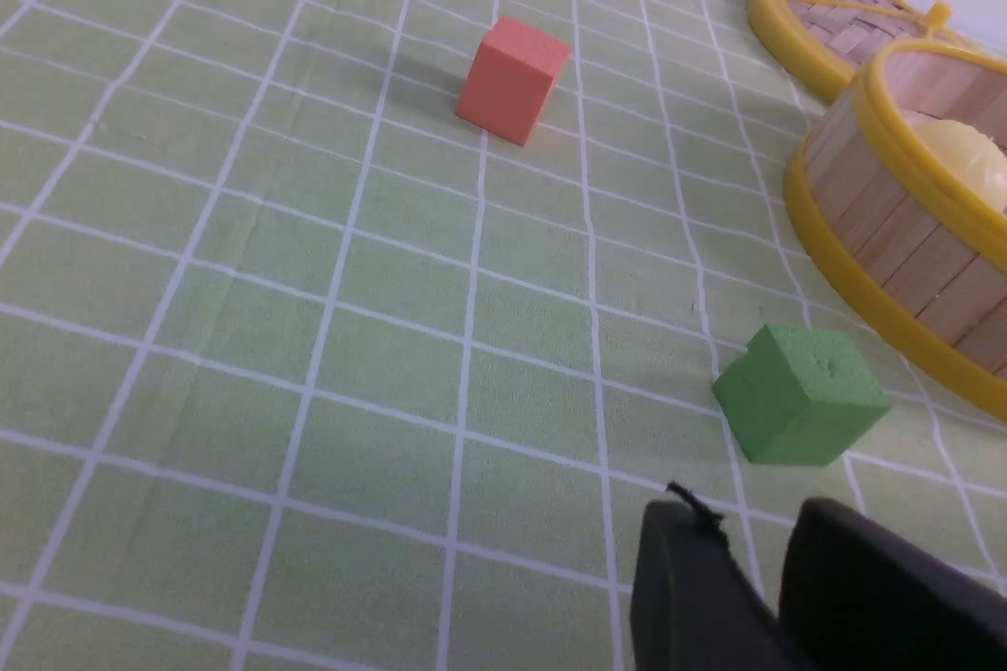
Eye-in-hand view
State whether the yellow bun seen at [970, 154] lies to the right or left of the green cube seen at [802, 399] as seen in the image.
right
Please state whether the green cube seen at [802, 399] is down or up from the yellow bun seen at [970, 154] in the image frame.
down
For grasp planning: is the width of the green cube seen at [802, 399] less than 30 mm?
no
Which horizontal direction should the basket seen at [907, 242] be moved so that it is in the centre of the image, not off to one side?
left
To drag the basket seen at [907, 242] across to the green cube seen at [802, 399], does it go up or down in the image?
down
